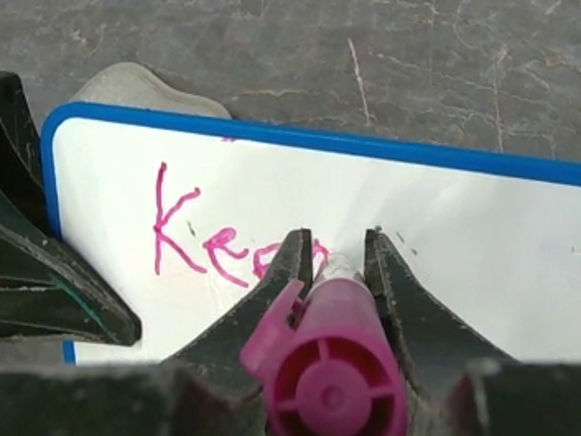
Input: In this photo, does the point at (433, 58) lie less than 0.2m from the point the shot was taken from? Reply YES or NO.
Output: NO
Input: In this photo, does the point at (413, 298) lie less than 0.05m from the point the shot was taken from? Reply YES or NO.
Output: NO
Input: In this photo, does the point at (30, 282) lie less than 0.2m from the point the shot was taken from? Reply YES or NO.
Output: NO
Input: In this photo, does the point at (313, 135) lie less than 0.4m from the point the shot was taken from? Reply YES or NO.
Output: YES
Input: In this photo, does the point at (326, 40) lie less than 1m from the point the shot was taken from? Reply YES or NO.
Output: YES
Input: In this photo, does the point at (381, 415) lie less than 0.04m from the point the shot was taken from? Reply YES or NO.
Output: NO
